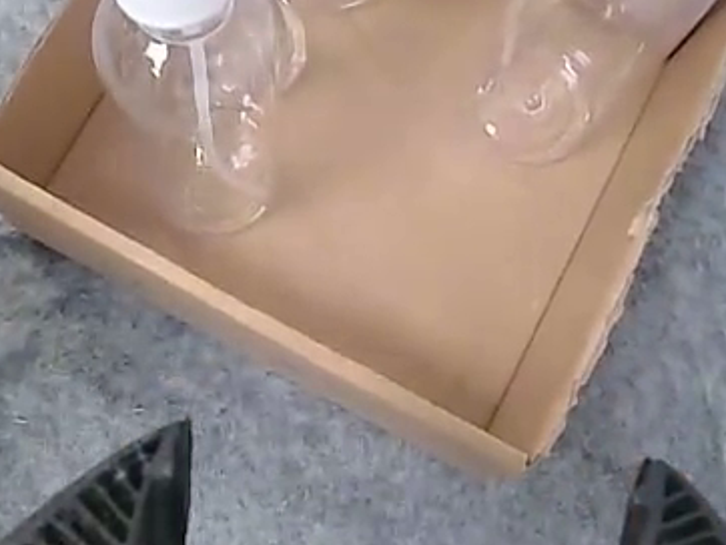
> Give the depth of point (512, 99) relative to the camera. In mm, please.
Roughly 286mm.
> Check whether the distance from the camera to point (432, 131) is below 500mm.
yep
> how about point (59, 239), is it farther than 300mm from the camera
nope
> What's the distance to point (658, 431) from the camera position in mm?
Looks like 270mm.
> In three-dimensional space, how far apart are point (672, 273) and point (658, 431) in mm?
My estimate is 49mm.
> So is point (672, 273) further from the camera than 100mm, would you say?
yep
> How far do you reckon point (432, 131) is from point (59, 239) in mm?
Around 119mm, point to point.
